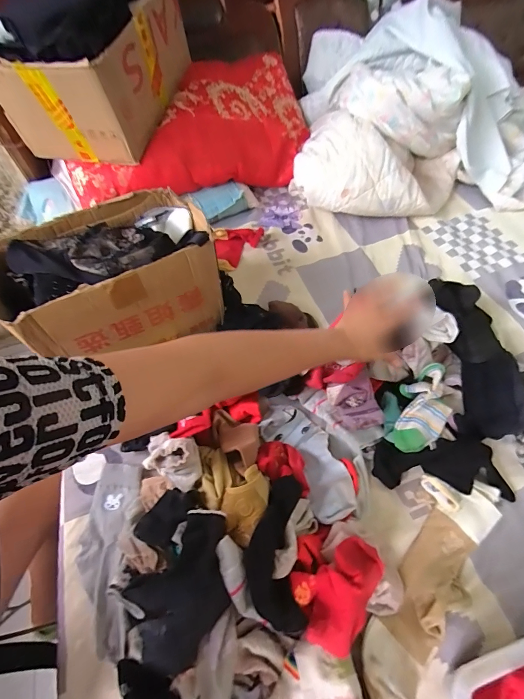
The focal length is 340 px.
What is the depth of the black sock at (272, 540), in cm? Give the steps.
Endpoints: (284, 476), (291, 637)
Physical size ~ 20.2 cm
Size in the image = sqrt((291 - 284)**2 + (637 - 476)**2) = 161 px
Distance = focal length * physical size / size in the image = 340 * 20.2 / 161 = 42.7 cm
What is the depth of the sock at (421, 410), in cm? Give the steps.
Endpoints: (432, 363), (417, 452)
Physical size ~ 14.4 cm
Size in the image = sqrt((432 - 417)**2 + (452 - 363)**2) = 90 px
Distance = focal length * physical size / size in the image = 340 * 14.4 / 90 = 54.4 cm
